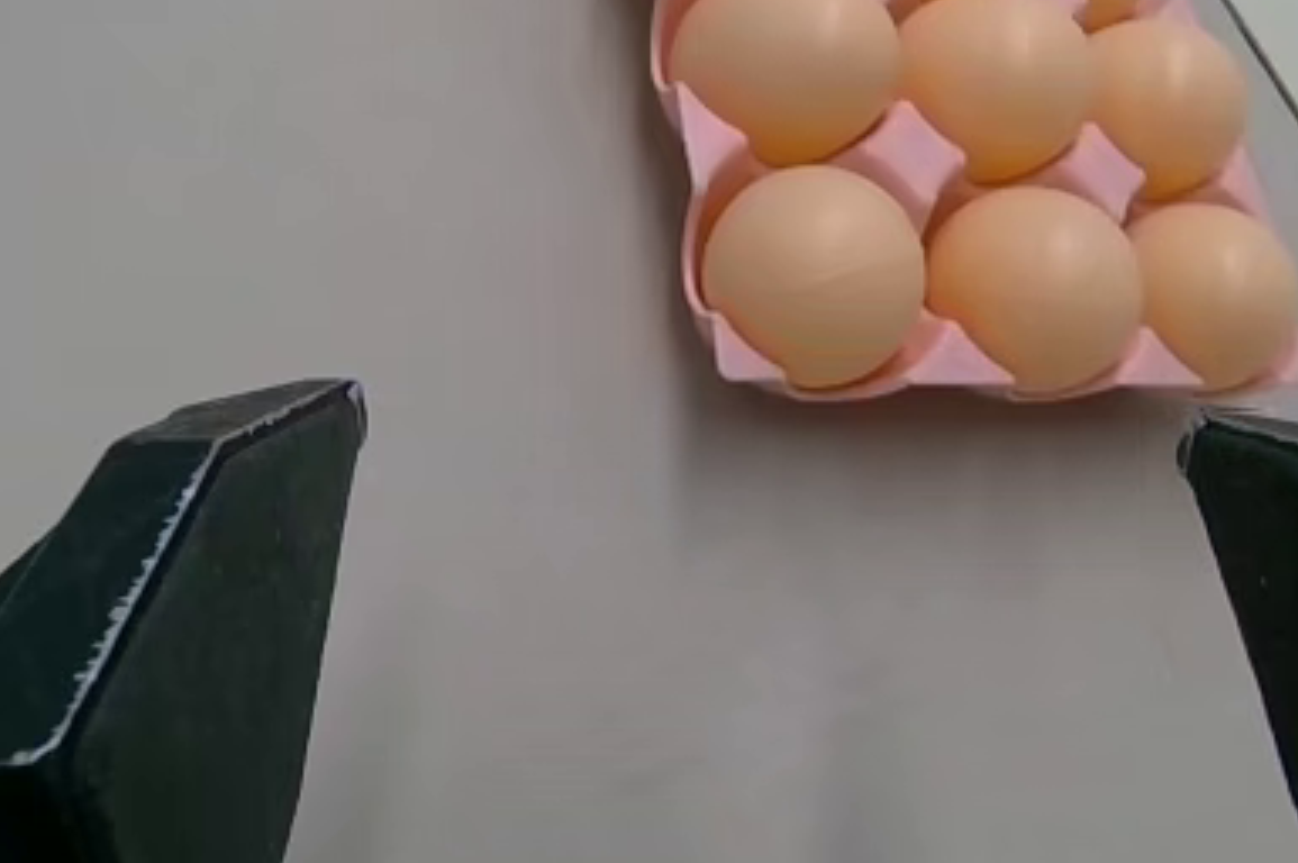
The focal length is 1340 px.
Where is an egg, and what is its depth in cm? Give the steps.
Pixel: (810, 257)
Endpoints: (739, 194), (901, 346)
Size in pixels = sqrt((901 - 739)^2 + (346 - 194)^2) = 222 px
Physical size: about 3.8 cm
Depth = focal length * physical size / size in pixels = 1340 * 3.8 / 222 = 22.9 cm
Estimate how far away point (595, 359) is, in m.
0.238
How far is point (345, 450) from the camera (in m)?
0.102
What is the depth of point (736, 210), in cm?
23.2
